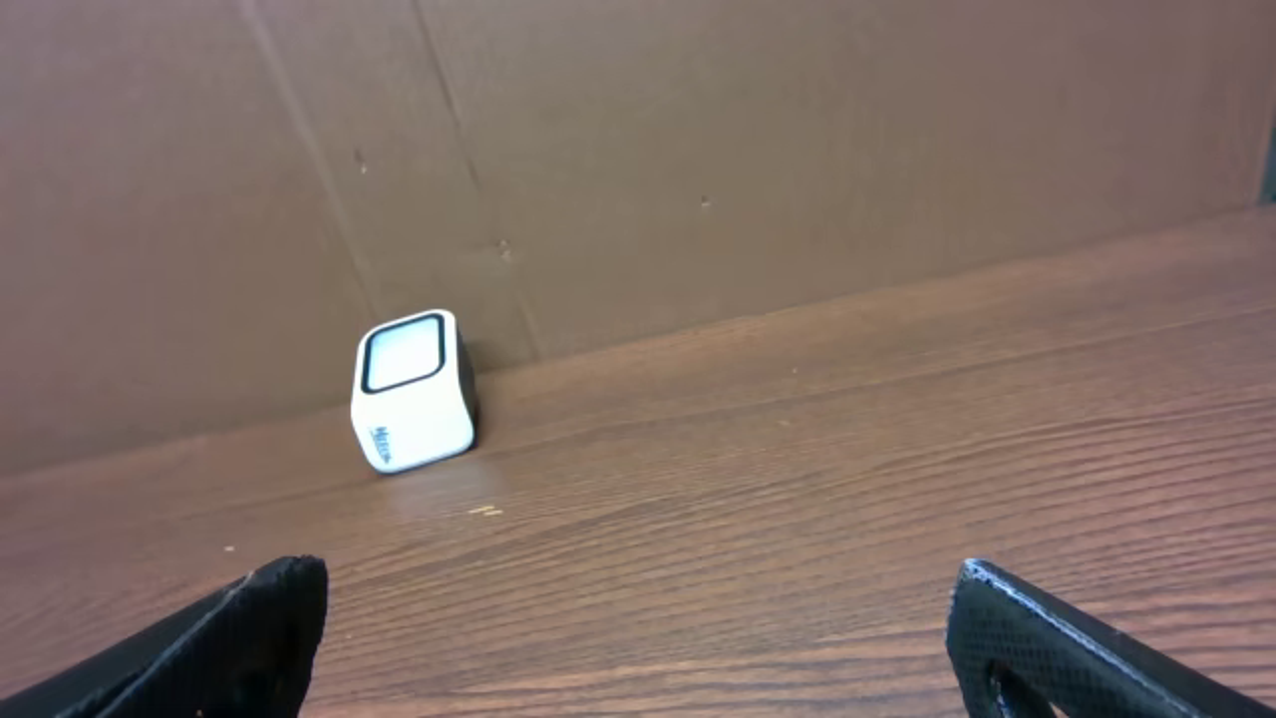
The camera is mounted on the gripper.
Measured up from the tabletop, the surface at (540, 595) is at zero inches.
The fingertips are seven inches off the tabletop.
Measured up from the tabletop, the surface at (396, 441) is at one inch.
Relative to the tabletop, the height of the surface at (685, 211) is four inches.
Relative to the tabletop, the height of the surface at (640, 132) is eight inches.
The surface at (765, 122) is seven inches above the tabletop.
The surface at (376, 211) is seven inches above the tabletop.
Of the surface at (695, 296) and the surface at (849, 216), the surface at (695, 296) is lower.
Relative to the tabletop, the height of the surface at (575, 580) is zero inches.
